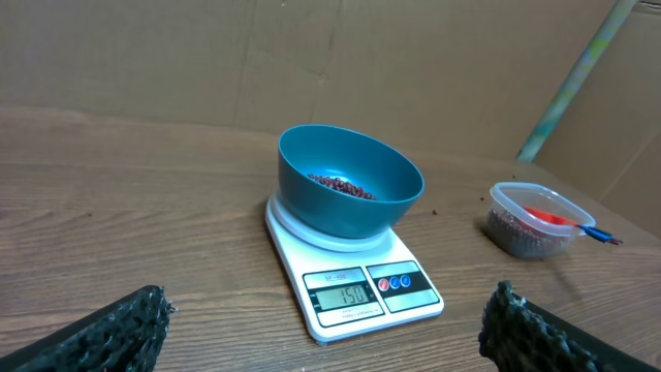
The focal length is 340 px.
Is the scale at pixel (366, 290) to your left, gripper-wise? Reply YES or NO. NO.
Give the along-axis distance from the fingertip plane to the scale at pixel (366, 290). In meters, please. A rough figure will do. Estimated 0.18 meters.
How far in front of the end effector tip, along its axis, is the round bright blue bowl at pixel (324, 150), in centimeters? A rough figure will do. The round bright blue bowl at pixel (324, 150) is 35 centimeters ahead.
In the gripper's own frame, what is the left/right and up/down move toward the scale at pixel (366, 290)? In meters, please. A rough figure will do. The in-plane displacement from the gripper axis to the scale at pixel (366, 290) amounts to 0.03 meters right and 0.17 meters down.
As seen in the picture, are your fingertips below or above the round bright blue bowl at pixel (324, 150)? The fingertips appear below the round bright blue bowl at pixel (324, 150) in the picture.
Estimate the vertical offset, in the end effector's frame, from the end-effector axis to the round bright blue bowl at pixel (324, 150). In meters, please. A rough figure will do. In the gripper frame, the vertical correction needed to align with the round bright blue bowl at pixel (324, 150) is 0.08 meters down.
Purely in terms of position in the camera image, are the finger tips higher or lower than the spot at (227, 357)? In the camera image, the finger tips appear higher than the spot at (227, 357).
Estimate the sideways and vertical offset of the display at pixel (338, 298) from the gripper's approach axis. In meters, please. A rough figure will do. The sideways and vertical offset from the gripper's axis to the display at pixel (338, 298) is 0.01 meters right and 0.16 meters down.
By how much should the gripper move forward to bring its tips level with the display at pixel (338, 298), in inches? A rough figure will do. Looks like 7 inches.
